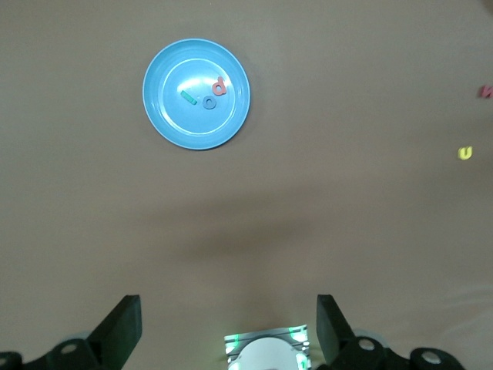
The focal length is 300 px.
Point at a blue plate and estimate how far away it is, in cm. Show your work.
Pixel: (185, 123)
Edge pixels: (196, 38), (196, 149)
Size in the image = 149 - 38 = 111 px
Real size: about 20.1 cm
Depth = focal length * real size / size in the image = 300 * 20.1 / 111 = 54.3 cm
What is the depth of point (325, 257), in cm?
66.5
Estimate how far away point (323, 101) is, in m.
0.592
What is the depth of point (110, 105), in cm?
57.1
